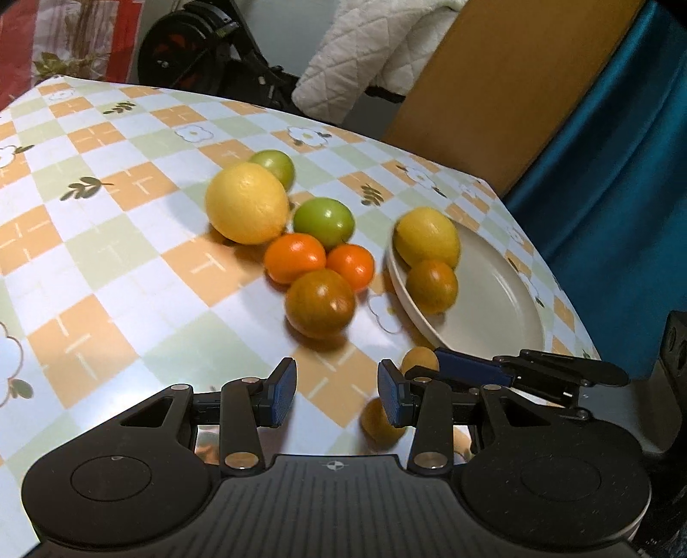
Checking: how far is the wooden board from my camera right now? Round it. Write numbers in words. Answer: Twenty inches.
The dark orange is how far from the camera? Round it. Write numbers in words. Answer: Seven inches.
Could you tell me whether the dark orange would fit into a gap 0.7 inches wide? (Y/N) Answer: N.
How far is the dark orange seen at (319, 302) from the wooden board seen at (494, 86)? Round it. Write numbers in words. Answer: Twenty-five inches.
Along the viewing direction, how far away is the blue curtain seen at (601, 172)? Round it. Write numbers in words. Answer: Eighteen inches.
